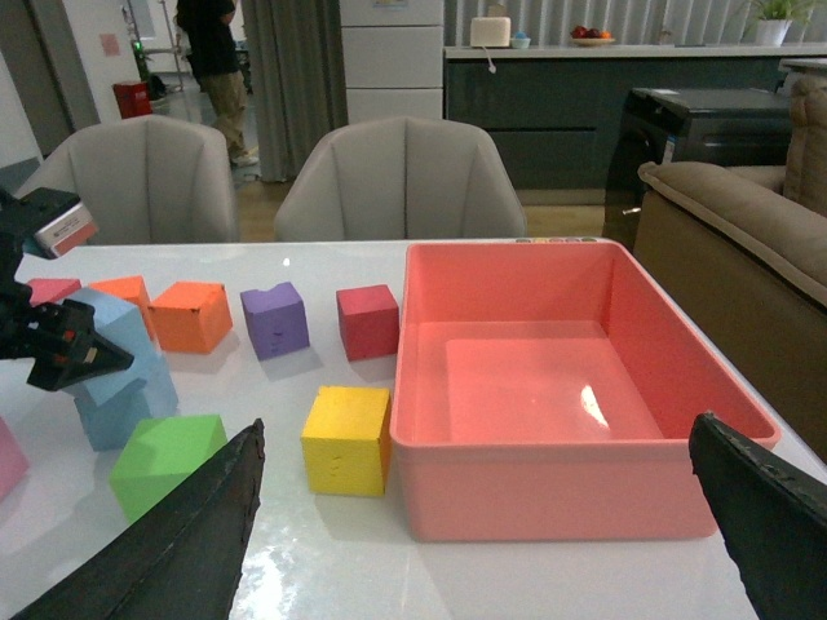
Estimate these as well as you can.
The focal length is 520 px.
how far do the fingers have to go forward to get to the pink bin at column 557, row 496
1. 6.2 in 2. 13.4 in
1. 6.2 in
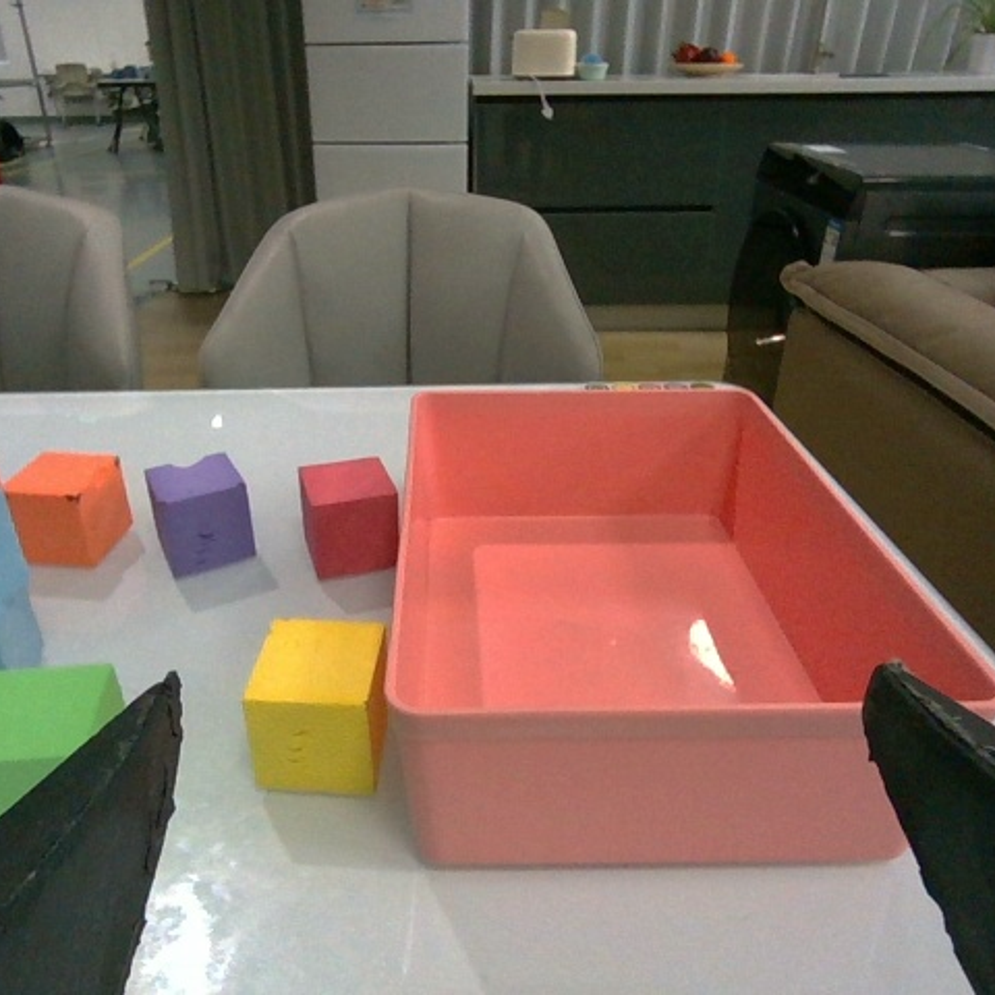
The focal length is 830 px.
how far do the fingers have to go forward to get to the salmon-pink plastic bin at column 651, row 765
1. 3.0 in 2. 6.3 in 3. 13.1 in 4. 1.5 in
2. 6.3 in
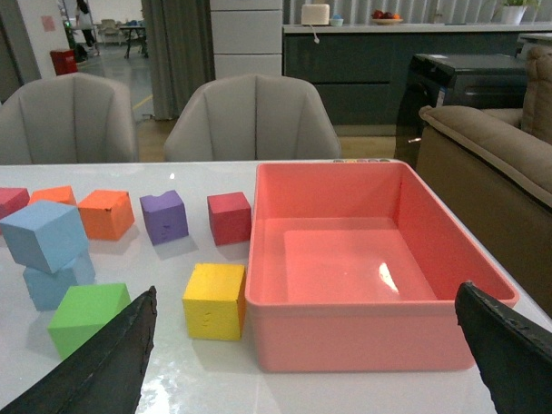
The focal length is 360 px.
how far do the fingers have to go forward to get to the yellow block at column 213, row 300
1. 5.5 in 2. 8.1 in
2. 8.1 in
